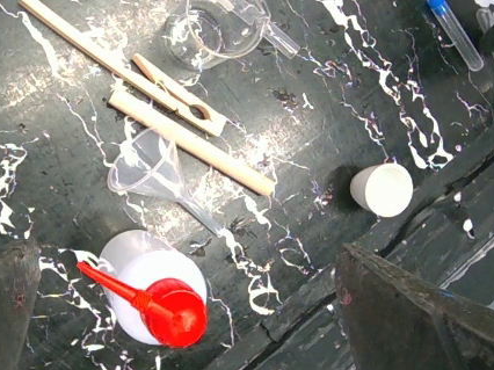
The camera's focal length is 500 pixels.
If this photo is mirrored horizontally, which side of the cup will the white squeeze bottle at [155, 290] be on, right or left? right
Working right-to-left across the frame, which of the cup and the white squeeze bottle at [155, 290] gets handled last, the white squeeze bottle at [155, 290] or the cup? the white squeeze bottle
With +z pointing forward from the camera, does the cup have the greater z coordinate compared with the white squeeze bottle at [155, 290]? yes
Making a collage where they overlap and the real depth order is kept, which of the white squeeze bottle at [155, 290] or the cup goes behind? the cup
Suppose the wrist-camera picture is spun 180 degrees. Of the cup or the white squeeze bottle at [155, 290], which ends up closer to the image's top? the white squeeze bottle
